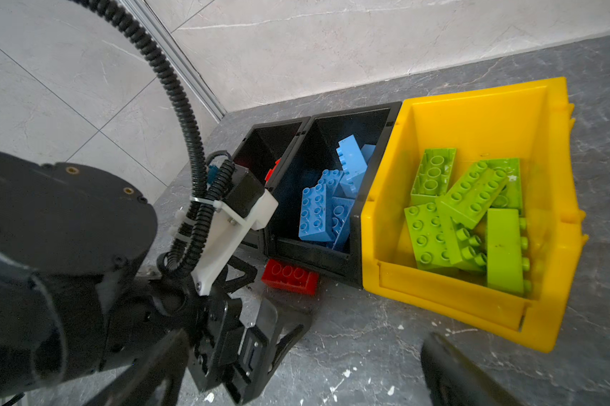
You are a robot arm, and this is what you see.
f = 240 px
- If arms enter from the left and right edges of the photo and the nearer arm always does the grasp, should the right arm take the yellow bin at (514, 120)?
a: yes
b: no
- a
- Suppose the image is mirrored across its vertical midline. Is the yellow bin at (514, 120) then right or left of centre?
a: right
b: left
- b
